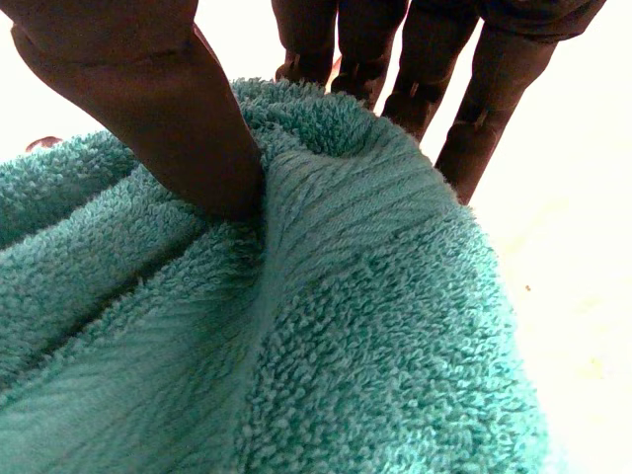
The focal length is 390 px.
(1) camera to point [522, 139] distance pls
Solution: 0.663 meters or so.
(2) Depth reading at point [589, 373]?
Solution: Estimated at 0.531 meters.
(3) I want to know how far point [603, 258] is from the camera.
Solution: Around 0.558 meters.
(4) Along the viewing direction, how far away is point [567, 122]?
Solution: 0.633 meters or so.
(5) From this vantage point, how far off is point [584, 269]?
Solution: 0.567 meters, roughly.
(6) How far is point [625, 105] from where the picture was taken?
Solution: Around 0.595 meters.
